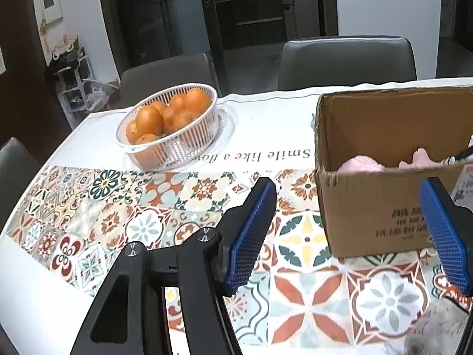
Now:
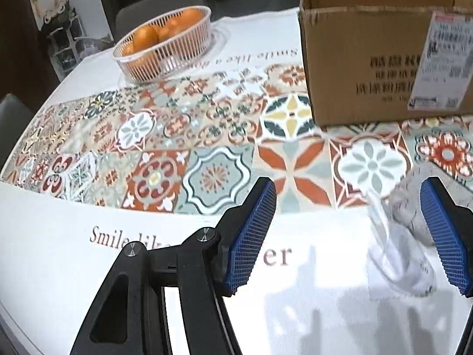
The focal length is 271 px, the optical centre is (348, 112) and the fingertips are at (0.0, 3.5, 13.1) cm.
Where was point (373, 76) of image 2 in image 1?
[394, 223]
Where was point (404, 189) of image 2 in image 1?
[420, 334]
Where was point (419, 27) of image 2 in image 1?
[447, 180]
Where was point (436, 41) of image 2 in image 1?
[464, 189]
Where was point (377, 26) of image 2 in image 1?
[401, 184]
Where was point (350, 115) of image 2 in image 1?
[368, 250]
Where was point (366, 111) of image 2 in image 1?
[385, 246]
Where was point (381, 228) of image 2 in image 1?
out of view
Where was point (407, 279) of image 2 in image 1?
out of view
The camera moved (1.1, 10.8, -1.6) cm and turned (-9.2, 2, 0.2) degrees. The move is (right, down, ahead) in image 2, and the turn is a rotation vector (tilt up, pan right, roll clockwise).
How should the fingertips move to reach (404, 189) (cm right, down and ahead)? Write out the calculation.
Same point in image 1: (420, 334)
Lens distortion: too large to triangulate
Depth ≈ 23.5 cm
Right of the camera ≈ 5.1 cm
Down from the camera ≈ 7.0 cm
Offset = (right, down, depth) - fingertips = (5.1, 7.0, 23.5) - (0.0, 3.5, 13.1) = (5.1, 3.5, 10.4) cm
If I closed now, would that point be between the fingertips? no
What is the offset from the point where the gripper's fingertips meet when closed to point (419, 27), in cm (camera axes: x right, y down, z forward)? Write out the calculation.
Same point in image 1: (447, 180)
Lens distortion: too large to triangulate
Depth ≈ 25.2 cm
Right of the camera ≈ 7.0 cm
Down from the camera ≈ -8.4 cm
Offset = (right, down, depth) - fingertips = (7.0, -8.4, 25.2) - (0.0, 3.5, 13.1) = (7.0, -11.9, 12.1) cm
If I closed now, would that point be between the fingertips? no
